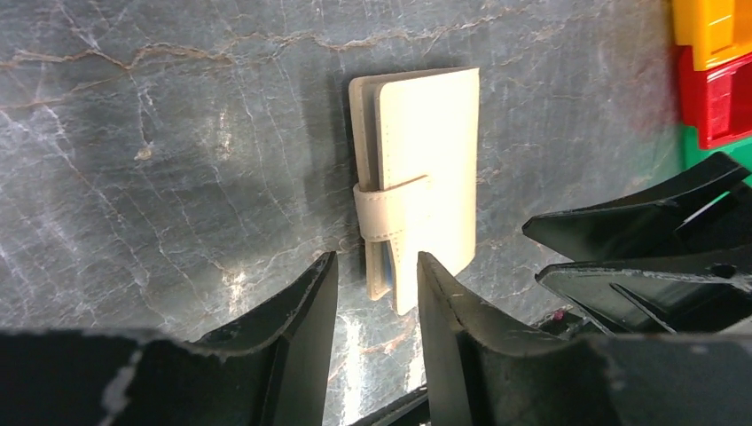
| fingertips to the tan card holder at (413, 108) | 62 millimeters |
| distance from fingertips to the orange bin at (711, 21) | 365 millimeters |
